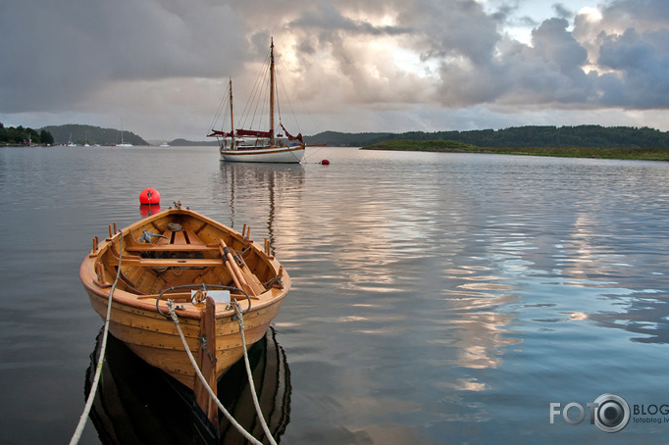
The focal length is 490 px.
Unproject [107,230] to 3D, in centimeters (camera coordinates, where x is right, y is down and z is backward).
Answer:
(-909, 33, -1959)

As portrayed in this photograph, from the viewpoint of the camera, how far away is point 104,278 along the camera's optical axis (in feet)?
25.8

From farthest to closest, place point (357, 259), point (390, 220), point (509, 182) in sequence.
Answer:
1. point (509, 182)
2. point (390, 220)
3. point (357, 259)

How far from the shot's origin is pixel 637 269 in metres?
14.2

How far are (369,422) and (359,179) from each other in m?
46.9

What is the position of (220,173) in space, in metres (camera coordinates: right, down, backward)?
(-14.72, -6.38, -62.89)

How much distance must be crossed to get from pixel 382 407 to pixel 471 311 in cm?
433

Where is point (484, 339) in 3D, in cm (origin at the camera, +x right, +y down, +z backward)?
(272, 213, -883)

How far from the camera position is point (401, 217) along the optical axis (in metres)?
24.3

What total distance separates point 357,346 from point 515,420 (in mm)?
2953

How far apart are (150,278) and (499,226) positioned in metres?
16.2

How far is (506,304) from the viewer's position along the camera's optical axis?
1073 centimetres

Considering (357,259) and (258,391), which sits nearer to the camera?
(258,391)

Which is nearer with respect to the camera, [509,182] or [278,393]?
[278,393]

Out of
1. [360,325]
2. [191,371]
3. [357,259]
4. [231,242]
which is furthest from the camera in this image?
[357,259]

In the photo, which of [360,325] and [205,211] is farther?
[205,211]

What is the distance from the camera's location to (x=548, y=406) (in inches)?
264

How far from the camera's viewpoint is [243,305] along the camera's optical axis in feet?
21.3

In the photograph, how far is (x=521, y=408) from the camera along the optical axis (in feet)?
21.8

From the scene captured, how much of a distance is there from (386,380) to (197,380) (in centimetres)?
289

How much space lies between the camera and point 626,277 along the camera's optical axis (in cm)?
1315

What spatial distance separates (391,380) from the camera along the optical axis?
7.38 m

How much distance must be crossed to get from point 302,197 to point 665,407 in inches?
1105
